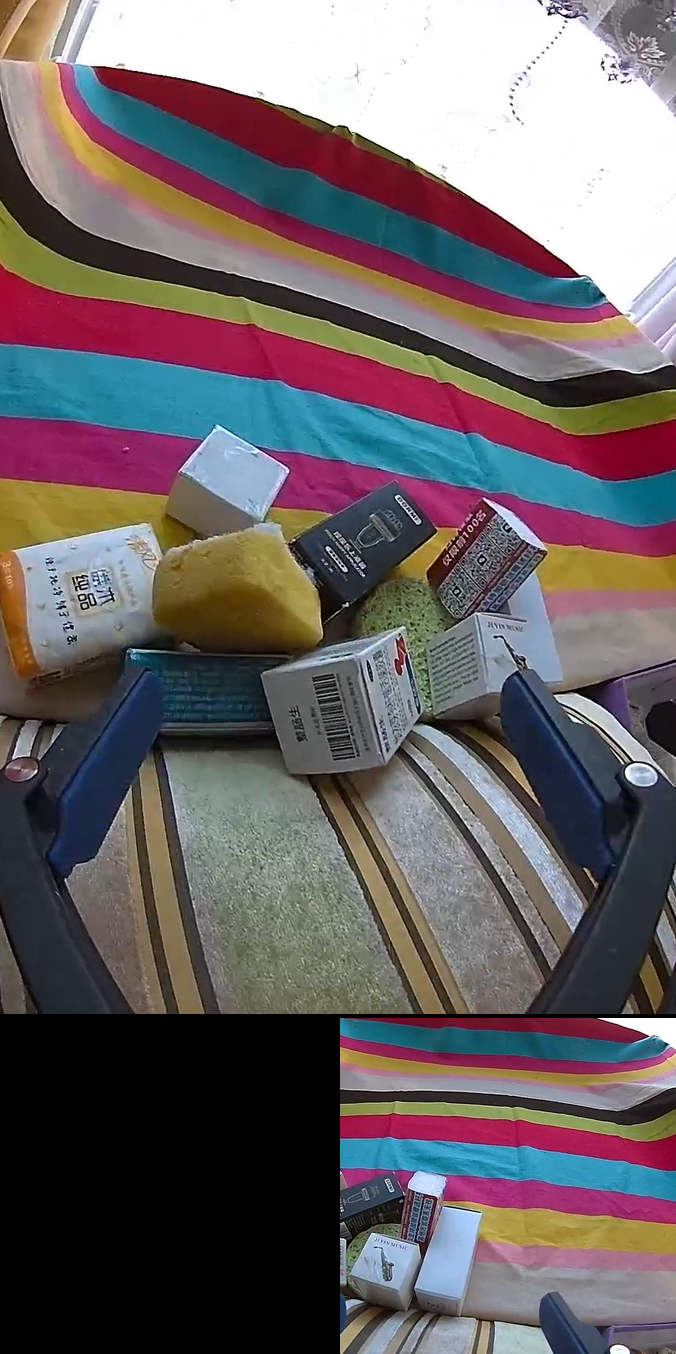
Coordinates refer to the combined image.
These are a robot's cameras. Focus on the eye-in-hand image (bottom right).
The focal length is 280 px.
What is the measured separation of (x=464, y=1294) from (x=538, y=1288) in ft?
0.235

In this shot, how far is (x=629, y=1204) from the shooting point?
336mm

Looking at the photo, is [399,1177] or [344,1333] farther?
[399,1177]

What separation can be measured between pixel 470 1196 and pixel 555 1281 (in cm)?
12.8

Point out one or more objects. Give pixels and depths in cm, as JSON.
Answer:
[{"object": "white box marked JIYIN MUSIC", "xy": [384, 1270], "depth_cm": 17.5}, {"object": "tall white box", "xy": [448, 1260], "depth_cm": 20.5}, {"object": "large rainbow-striped cloth", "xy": [530, 1137], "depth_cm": 40.2}, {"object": "red patterned box", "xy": [423, 1210], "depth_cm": 20.7}]

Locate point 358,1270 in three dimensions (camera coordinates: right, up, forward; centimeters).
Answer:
(-10.3, -5.9, 17.1)

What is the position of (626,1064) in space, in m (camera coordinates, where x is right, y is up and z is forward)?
(0.289, 0.281, 0.574)

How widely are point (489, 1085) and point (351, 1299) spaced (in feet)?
1.437

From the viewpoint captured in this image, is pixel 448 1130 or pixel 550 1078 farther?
pixel 550 1078

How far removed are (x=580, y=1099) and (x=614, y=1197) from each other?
0.252 m

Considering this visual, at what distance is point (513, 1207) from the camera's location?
1.000 ft

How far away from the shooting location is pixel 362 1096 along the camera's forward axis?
0.452 metres

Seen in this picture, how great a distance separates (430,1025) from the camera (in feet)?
1.853

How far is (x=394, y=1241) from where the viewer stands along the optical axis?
193 mm

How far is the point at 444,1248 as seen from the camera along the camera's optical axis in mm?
212

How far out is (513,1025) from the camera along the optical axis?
0.575 metres

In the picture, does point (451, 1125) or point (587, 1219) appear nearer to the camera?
point (587, 1219)

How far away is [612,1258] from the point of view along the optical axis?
10.86 inches
